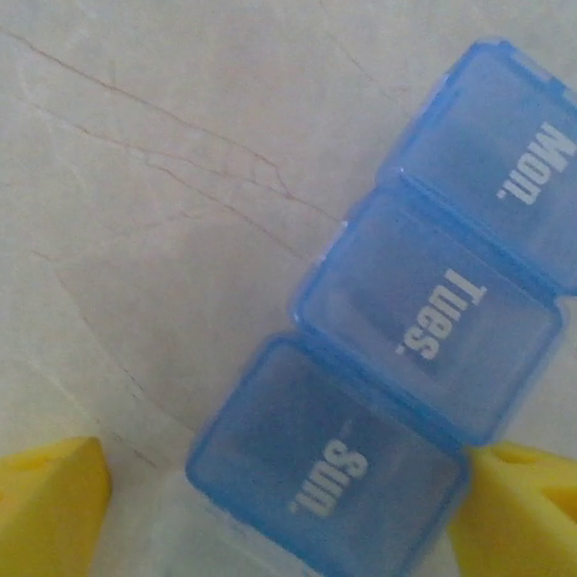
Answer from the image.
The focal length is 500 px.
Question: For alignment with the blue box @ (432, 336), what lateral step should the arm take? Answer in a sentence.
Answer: Taken left-right from the claw, the blue box @ (432, 336) is located 27 millimeters right.

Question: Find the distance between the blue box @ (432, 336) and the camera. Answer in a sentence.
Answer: The blue box @ (432, 336) has a depth from the camera of 83 millimeters.

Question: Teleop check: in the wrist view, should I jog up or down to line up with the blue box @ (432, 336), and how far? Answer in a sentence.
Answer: From the hand camera's perspective, the blue box @ (432, 336) is offset from the gripper centerline by 27 millimeters up.

